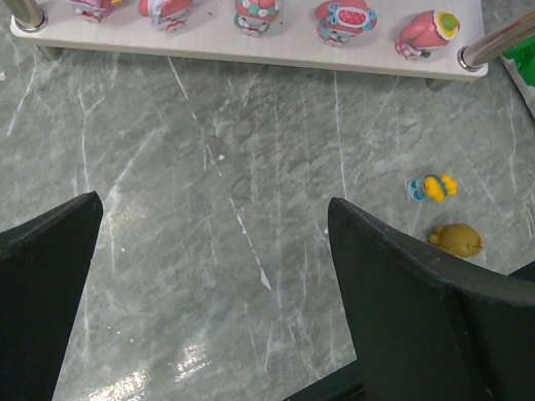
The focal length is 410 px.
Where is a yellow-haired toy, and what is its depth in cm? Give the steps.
Pixel: (437, 187)
Edge pixels: (407, 188), (457, 188)
Size in the image = 457 - 407 = 50 px
True size ≈ 5.6 cm
Distance from the camera = focal length * true size / size in the image = 410 * 5.6 / 50 = 45.9 cm
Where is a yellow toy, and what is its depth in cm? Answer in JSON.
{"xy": [460, 240], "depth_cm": 41.6}
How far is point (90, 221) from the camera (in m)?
0.141
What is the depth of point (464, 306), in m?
0.062
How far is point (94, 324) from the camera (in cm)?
40.2
